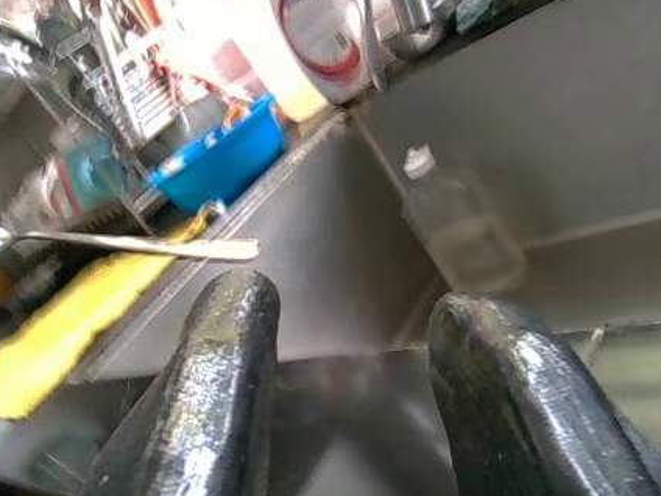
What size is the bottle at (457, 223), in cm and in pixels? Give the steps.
Actual size ≈ 16.2 cm
Edges: (411, 148), (499, 290)
Size in the image = √((499 - 411)² + (290 - 148)²) = 167 px
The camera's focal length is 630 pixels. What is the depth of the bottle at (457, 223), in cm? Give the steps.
Distance from the camera = focal length · actual size / size in the image = 630 · 16.2 / 167 = 61.1 cm
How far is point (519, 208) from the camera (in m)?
0.62
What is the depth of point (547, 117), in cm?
54.8
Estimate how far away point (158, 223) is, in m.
0.78
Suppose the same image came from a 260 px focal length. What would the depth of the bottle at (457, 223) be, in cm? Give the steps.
Distance from the camera = focal length · actual size / size in the image = 260 · 16.2 / 167 = 25.2 cm
